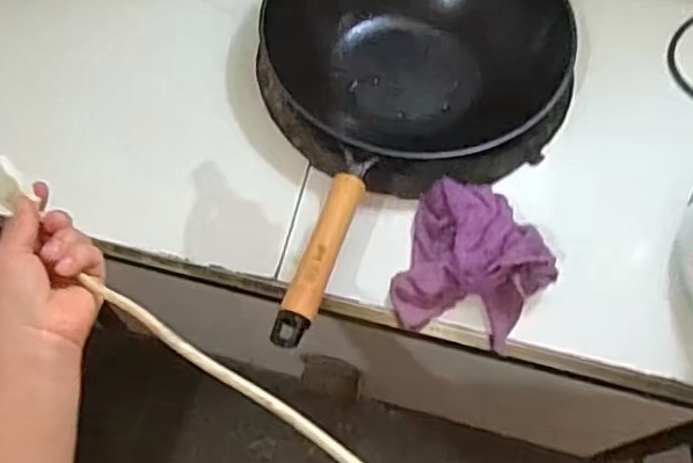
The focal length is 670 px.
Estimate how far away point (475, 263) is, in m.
0.60
